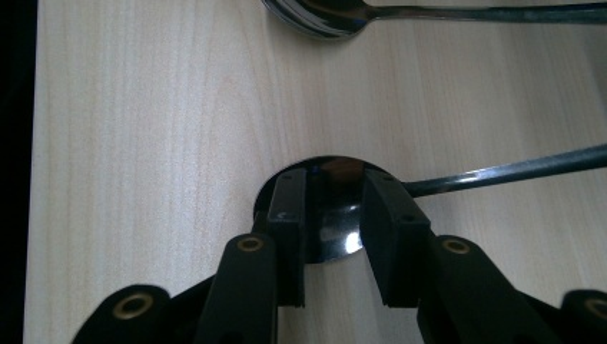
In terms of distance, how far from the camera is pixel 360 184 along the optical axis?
0.098 metres

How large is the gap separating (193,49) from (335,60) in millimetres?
55

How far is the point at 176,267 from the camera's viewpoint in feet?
0.345

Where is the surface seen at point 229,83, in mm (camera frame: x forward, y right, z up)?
(118, -27, 34)

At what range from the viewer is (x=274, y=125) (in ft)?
0.384

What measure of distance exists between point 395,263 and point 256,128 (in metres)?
0.069

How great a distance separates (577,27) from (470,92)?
64 mm

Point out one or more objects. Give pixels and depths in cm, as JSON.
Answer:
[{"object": "metal spoon", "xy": [334, 215], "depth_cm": 9.6}]

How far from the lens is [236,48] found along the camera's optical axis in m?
0.120

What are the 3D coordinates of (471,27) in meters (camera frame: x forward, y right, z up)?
(0.134, 0.074, 0.063)

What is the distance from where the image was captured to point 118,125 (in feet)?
0.363

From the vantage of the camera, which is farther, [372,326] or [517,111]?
[517,111]

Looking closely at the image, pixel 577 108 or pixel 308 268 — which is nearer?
pixel 308 268

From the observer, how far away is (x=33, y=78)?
11.0 centimetres

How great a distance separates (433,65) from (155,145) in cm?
11.4

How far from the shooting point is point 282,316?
10.7cm

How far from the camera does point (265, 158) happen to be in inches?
4.51

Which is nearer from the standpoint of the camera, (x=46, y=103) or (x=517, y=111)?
(x=46, y=103)
